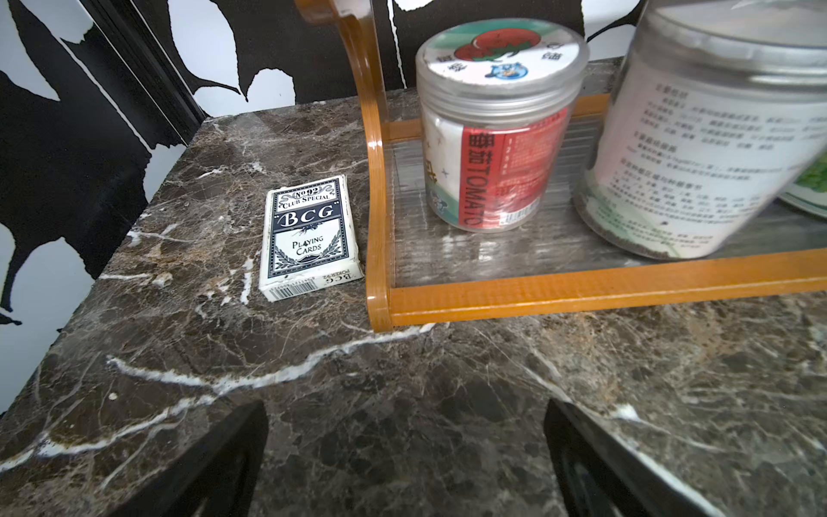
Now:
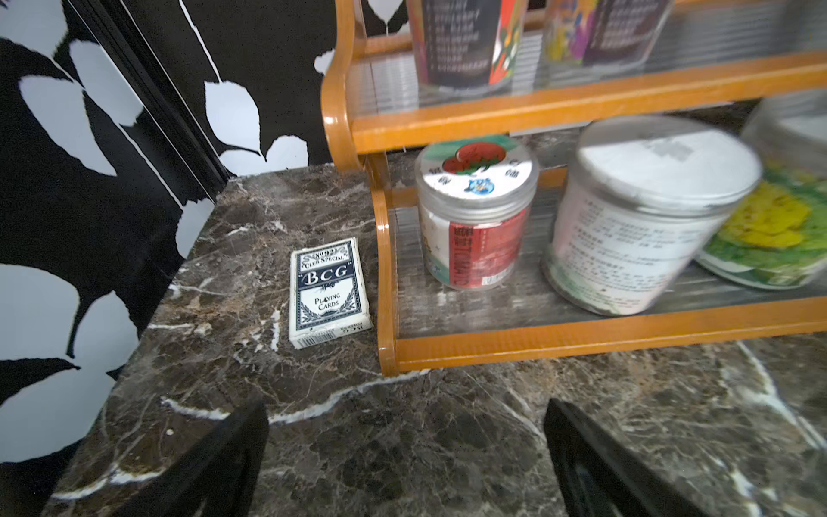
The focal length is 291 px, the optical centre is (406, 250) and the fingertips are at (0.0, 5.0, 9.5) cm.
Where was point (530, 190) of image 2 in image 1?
[577, 78]
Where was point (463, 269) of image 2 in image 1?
[477, 201]
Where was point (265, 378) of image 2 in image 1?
[232, 335]
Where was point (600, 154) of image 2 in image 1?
[686, 13]
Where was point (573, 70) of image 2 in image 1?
out of view
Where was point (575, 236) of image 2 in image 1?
[633, 148]
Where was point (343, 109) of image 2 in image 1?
out of view
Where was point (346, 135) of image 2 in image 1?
out of view
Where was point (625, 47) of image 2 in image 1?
out of view
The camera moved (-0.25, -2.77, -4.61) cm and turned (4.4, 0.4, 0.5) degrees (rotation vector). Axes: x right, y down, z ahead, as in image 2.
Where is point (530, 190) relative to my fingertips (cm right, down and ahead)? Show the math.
Match in image 1: (577, 78)
Lens distortion: small
Without the rotation = (577, 78) rotated by (-4.4, -0.4, -0.5) degrees = (566, 106)
Disparity in y = 106 - 190 = -84 px
Pixels from centre = 106 - 250 = -144 px
Depth = (focal length * move down - pixels from centre * move ahead) / disparity = (291 * (-2.77) - (-144) * (-4.61)) / (-84) = (-806.07 - 663.84) / (-84) = -1469.91 / (-84) = 17.5 cm
Right of the camera ~ 7.5 cm
Down from the camera ~ -3.4 cm
From the fingertips = (right, down, depth) - fingertips = (7.5, -3.4, 17.5) - (0.0, 5.0, 9.5) = (7.5, -8.4, 8.0) cm
Would the fingertips close on that exact spot? no
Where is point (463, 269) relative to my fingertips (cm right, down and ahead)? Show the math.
Match in image 1: (477, 201)
Lens distortion: small, but non-square pixels can throw off triangulation
Depth ~ 22.4 cm
Right of the camera = (x - centre x) * depth / focal length = (463 - 406) * 22.4 / 291 = 4.4 cm
Down from the camera = (y - centre y) * depth / focal length = (269 - 250) * 22.4 / 291 = 1.5 cm
From the fingertips = (right, down, depth) - fingertips = (4.4, 1.5, 22.4) - (0.0, 5.0, 9.5) = (4.4, -3.5, 12.9) cm
Would the fingertips close on that exact spot? no
